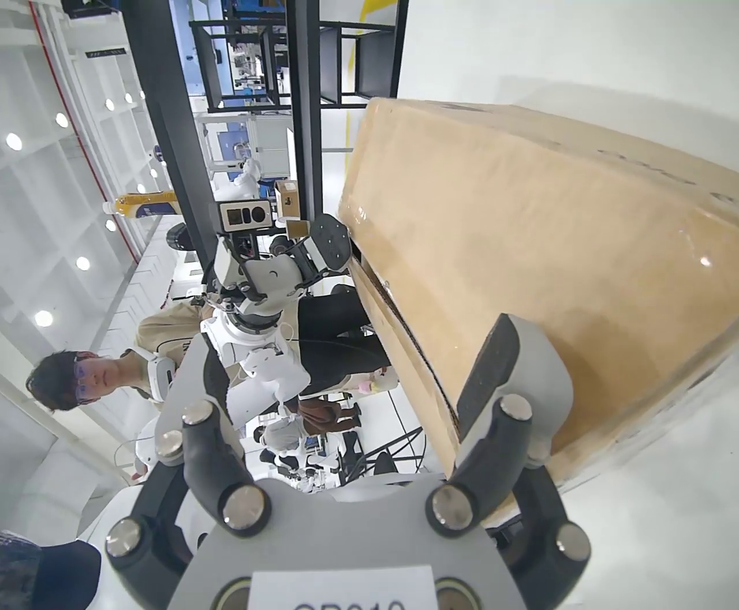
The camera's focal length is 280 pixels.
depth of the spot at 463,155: 5.6 in
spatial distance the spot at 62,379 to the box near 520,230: 47.7 in
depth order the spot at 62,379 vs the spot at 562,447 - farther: the spot at 62,379
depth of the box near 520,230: 4.1 in
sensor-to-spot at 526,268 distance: 4.0 in
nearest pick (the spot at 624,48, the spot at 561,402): the spot at 561,402
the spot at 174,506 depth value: 2.6 in
